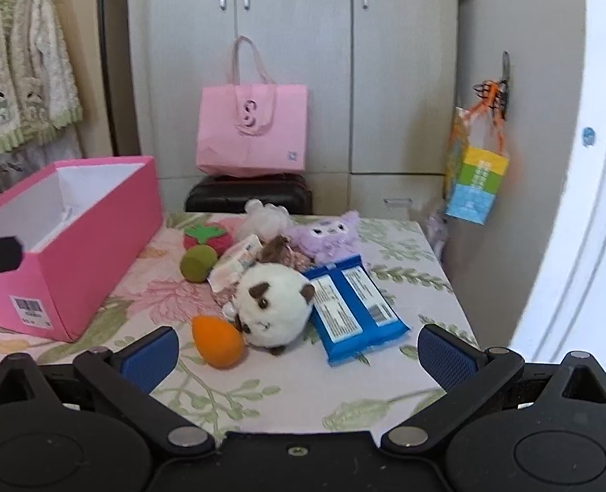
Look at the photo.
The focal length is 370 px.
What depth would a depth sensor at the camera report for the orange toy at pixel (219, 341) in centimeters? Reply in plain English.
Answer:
Its depth is about 30.1 centimeters.
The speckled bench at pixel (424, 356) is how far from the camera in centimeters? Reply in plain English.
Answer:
The camera can't see the speckled bench from here.
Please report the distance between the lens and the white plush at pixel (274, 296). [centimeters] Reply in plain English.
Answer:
30.0 centimeters.
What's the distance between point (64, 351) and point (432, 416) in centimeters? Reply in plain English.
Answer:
Straight line: 37.2 centimeters.
